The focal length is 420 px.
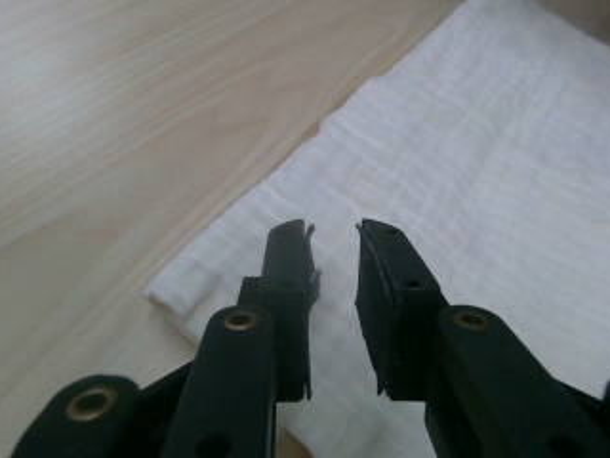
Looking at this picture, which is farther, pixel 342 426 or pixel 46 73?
pixel 46 73

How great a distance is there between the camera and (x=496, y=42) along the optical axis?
24.7 cm

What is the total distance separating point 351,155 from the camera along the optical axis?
7.05 inches

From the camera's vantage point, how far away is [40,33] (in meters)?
0.201

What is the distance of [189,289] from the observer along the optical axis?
128mm

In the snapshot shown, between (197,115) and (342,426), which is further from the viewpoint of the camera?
(197,115)

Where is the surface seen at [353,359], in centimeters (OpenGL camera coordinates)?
(1.4, -3.9, -12.2)

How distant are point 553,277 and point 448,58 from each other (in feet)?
0.437

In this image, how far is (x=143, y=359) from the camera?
126mm

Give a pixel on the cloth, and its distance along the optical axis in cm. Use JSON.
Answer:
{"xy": [498, 172], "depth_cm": 18.9}

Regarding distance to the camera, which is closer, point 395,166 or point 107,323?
point 107,323

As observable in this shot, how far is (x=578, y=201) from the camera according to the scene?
7.39 inches

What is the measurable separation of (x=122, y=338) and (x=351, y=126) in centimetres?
12.8

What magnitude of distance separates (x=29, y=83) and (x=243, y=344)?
186mm

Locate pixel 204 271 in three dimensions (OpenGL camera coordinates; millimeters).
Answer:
(-32, -14, -131)

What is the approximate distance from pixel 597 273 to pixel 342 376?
118 millimetres

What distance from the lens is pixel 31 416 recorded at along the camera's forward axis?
4.46 inches

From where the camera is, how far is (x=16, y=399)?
11.5 cm
